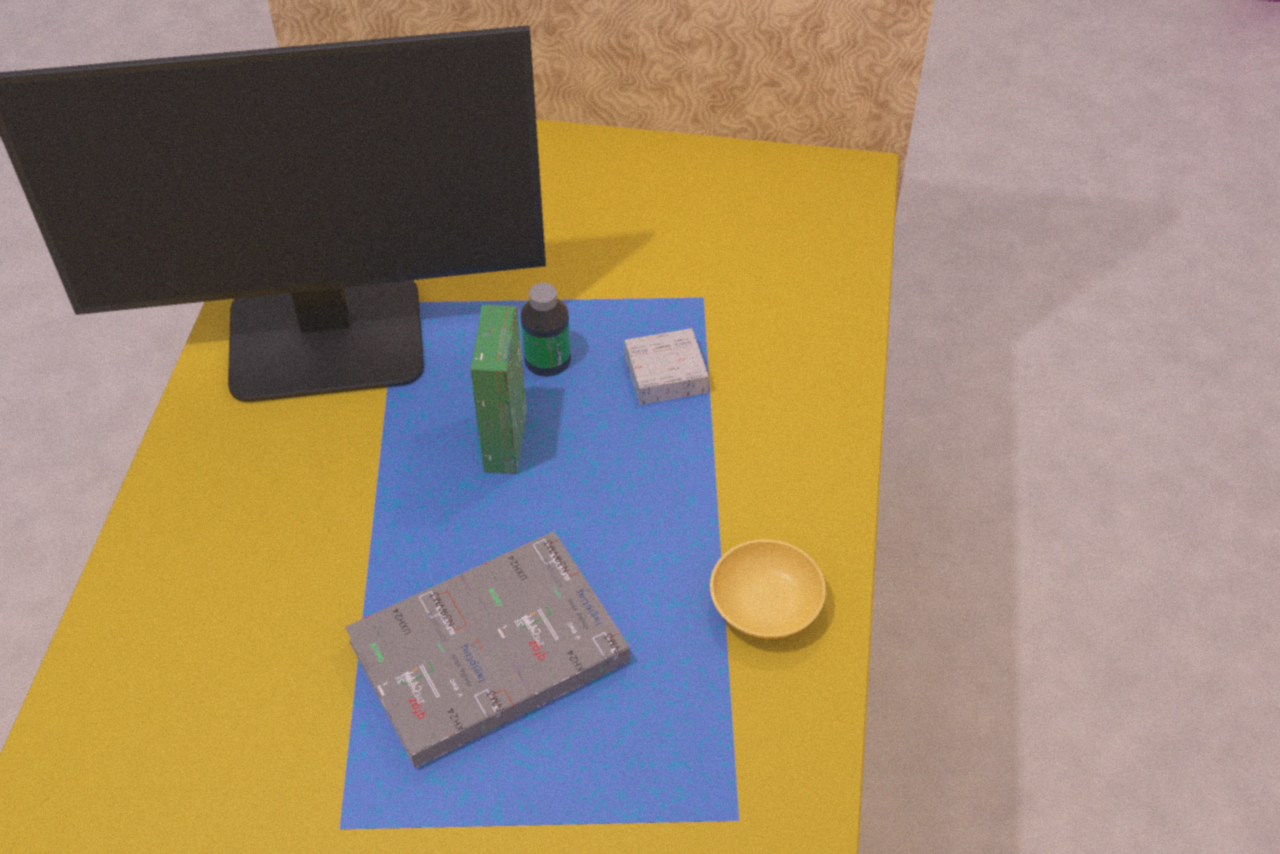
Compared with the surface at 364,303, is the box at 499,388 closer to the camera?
yes
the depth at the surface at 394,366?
It's roughly 1.72 meters from the lens.
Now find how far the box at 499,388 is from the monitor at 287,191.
approx 0.31 meters
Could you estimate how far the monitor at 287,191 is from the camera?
It's about 1.58 meters away.
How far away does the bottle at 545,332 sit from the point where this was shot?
Around 1.67 meters.
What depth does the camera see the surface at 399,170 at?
Approximately 1.58 meters.
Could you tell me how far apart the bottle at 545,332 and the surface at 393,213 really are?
0.21 meters or so.
